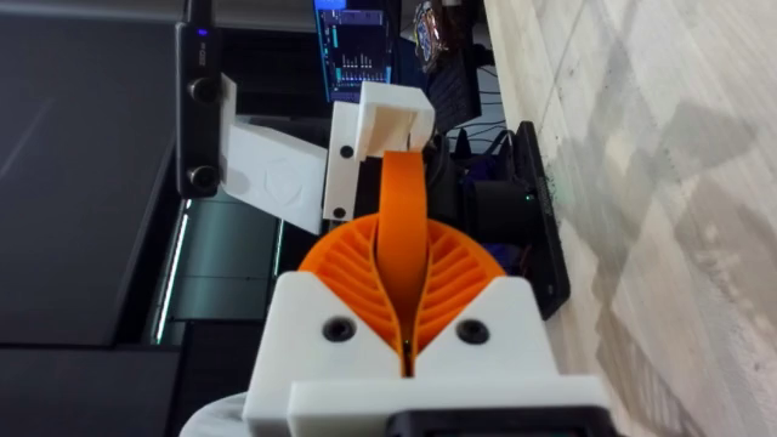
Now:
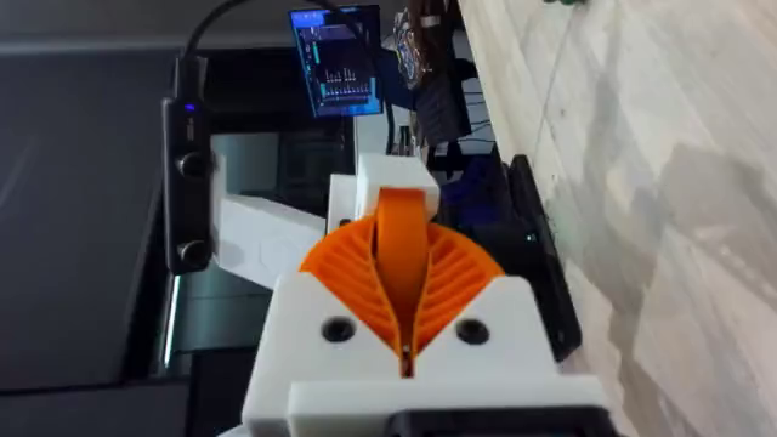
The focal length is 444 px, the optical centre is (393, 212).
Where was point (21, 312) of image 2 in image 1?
[21, 268]
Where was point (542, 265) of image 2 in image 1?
[538, 223]
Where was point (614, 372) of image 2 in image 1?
[594, 322]
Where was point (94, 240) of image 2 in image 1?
[99, 205]
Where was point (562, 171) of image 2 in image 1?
[566, 132]
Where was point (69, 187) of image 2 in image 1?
[80, 150]
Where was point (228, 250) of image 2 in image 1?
[236, 178]
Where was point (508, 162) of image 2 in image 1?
[514, 129]
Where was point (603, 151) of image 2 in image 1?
[608, 103]
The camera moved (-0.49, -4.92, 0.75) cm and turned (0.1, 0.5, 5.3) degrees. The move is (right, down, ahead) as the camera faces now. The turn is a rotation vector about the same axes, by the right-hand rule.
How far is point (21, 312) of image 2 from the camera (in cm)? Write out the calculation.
Match in image 1: (21, 268)
Lens distortion: small
Without the rotation = (21, 268) rotated by (-0.1, -0.5, -5.3) degrees = (21, 304)
Shift in y = 304 - 312 = -8 px, too small to triangulate
Depth by eye ≈ 264.6 cm
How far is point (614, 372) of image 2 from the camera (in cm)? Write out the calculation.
Match in image 1: (594, 322)
Lens distortion: small
Without the rotation = (594, 322) rotated by (-0.1, -0.5, -5.3) degrees = (599, 304)
Shift in y = 304 - 372 = -68 px
Pixels from centre = 304 - 212 = 92 px
Depth = (focal length * move down - pixels from centre * move ahead) / shift = (444 * (-4.92) - 92 * 0.75) / (-68) = (-2184.48 - 69) / (-68) = -2253.48 / (-68) = 33.1 cm
